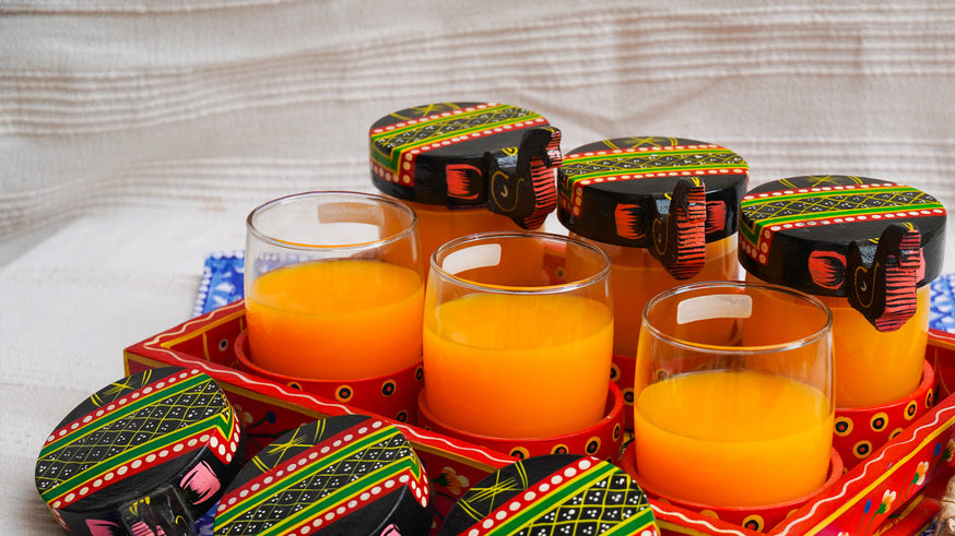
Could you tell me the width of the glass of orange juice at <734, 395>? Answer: 0.080 m
